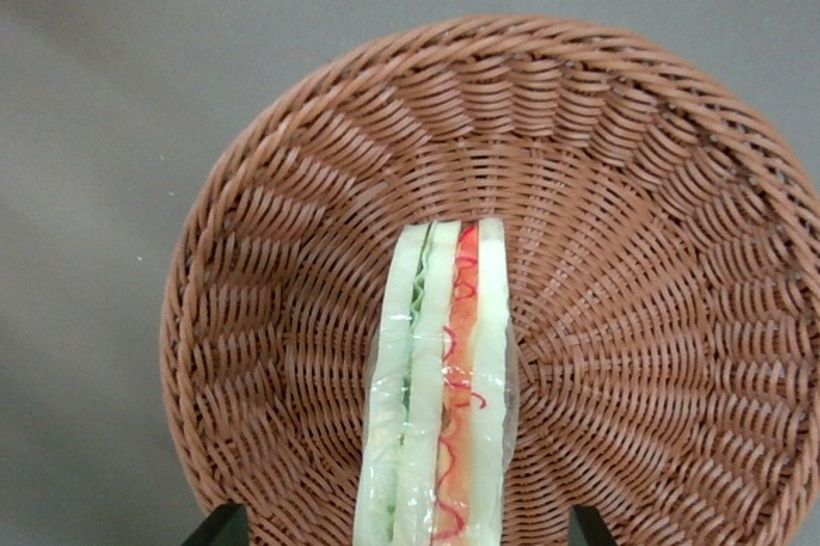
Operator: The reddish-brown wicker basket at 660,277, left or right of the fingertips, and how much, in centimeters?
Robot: It's 11.1 cm right.
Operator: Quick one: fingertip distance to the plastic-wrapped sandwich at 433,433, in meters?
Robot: approx 0.034 m
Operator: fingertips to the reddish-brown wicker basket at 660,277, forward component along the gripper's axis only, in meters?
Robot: Approx. 0.105 m.
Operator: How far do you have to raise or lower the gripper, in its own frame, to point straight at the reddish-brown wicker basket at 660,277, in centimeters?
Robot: It's 6.5 cm up.
